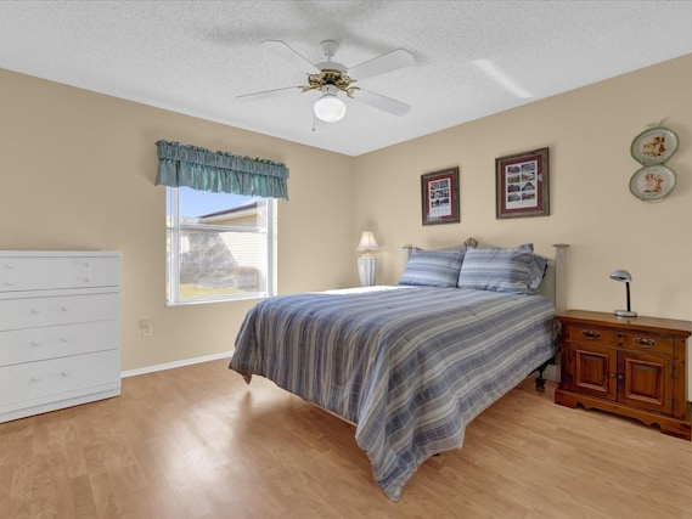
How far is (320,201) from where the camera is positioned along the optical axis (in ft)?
14.5

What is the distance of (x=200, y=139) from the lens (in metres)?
3.44

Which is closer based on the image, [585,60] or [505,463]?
[505,463]

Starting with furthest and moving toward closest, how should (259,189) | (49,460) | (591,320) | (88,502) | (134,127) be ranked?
1. (259,189)
2. (134,127)
3. (591,320)
4. (49,460)
5. (88,502)

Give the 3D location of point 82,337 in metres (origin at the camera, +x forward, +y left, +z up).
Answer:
(2.53, 1.86, -0.55)

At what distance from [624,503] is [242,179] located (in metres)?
3.61

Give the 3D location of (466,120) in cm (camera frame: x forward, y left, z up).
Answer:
(355, -120, 138)

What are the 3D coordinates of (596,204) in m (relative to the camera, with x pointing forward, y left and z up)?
(2.75, -1.94, 0.43)

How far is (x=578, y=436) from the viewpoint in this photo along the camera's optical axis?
6.72 ft

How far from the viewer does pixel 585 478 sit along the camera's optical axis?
5.46ft

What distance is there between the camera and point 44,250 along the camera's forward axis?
2593 millimetres

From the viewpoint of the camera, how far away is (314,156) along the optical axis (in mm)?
4362

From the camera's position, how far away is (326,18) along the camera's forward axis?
6.58 feet

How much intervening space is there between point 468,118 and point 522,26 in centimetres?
142

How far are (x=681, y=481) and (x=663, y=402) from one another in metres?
0.57

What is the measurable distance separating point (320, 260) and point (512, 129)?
250cm

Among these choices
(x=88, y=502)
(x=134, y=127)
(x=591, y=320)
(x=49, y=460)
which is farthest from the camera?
(x=134, y=127)

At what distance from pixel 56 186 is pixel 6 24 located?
1.07 metres

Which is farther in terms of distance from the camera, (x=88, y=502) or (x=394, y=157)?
(x=394, y=157)

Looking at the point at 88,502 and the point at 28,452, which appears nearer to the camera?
the point at 88,502

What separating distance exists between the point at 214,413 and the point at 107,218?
1.86m

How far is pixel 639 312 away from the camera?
2.54 meters

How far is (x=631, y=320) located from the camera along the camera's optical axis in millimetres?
2293
